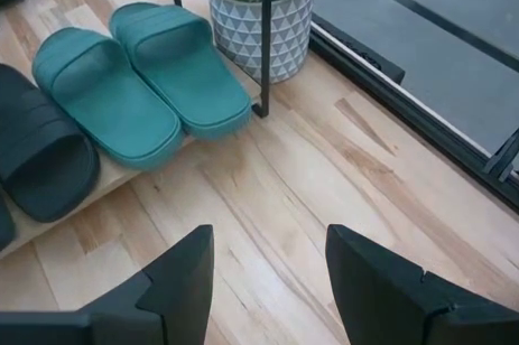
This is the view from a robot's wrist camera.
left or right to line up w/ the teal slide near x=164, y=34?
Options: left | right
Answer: left
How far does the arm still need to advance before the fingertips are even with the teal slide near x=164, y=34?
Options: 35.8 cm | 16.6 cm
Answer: 35.8 cm
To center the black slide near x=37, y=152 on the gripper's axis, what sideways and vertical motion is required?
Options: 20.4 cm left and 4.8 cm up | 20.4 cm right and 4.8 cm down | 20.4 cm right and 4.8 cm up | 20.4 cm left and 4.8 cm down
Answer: 20.4 cm left and 4.8 cm down
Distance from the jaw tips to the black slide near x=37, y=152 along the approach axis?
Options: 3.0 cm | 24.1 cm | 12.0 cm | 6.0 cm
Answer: 24.1 cm
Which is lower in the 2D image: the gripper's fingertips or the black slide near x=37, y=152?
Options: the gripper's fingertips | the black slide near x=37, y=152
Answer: the gripper's fingertips
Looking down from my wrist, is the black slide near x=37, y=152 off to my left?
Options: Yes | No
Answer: Yes
